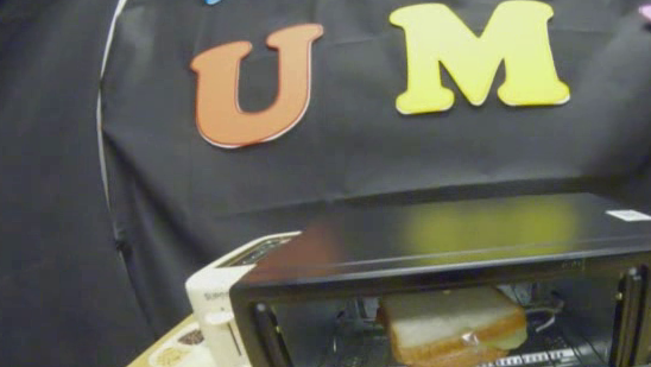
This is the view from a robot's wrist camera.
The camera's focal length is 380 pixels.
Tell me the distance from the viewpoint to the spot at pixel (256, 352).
0.239 m
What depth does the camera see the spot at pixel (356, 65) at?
0.755 m
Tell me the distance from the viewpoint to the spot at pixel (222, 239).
0.807 m
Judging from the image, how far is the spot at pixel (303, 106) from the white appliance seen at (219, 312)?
0.523 m
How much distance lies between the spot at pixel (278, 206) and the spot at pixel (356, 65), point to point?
0.354 m
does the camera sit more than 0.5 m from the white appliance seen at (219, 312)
nope
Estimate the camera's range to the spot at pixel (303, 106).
0.776 m
